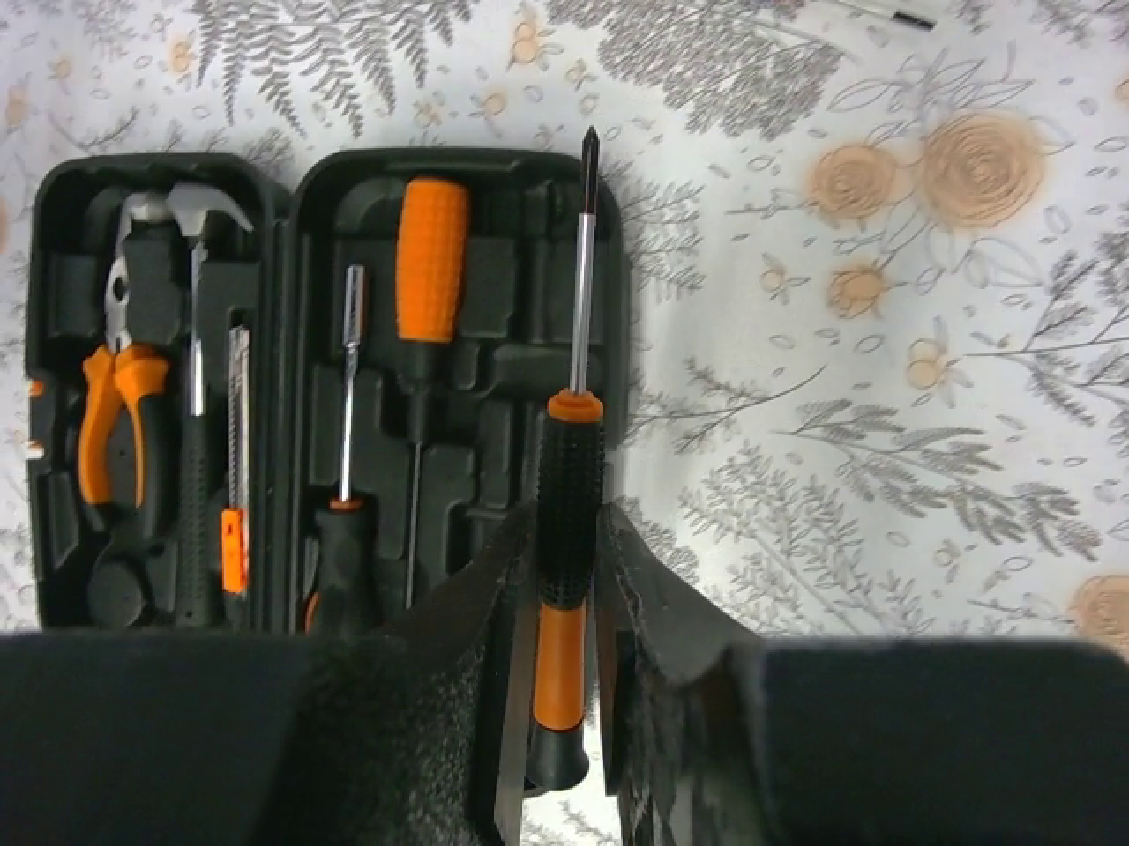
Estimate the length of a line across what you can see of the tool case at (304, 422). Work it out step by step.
Actual size: about 18.3 cm
Endpoints: (304, 180), (304, 608)
Size in pixels = 608 - 180 = 428 px
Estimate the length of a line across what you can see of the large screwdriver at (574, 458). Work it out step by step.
Actual size: about 1.2 cm
Endpoints: (541, 456), (603, 460)
Size in pixels = sqrt((603 - 541)^2 + (460 - 456)^2) = 62 px
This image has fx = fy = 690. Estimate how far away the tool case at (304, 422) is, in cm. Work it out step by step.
Distance from the camera = focal length * actual size / size in pixels = 690 * 18.3 / 428 = 29.5 cm
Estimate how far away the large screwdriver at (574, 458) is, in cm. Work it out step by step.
Distance from the camera = focal length * actual size / size in pixels = 690 * 1.2 / 62 = 13.4 cm
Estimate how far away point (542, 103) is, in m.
0.281
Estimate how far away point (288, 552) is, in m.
0.302
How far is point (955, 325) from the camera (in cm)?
24.3
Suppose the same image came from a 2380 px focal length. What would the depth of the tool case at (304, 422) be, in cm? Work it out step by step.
Distance from the camera = focal length * actual size / size in pixels = 2380 * 18.3 / 428 = 101.8 cm
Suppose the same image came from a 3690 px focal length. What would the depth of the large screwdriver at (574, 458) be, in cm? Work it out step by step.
Distance from the camera = focal length * actual size / size in pixels = 3690 * 1.2 / 62 = 71.4 cm
